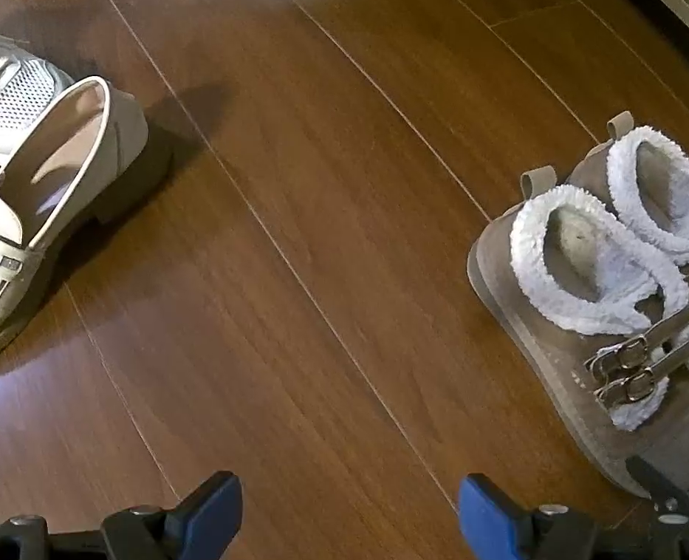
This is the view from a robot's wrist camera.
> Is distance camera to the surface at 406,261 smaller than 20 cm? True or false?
False
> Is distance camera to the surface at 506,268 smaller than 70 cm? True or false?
True
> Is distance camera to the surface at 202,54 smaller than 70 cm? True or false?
True
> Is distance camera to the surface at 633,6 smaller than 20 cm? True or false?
False
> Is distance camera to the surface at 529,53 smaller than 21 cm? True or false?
False
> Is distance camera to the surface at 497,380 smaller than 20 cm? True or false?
False
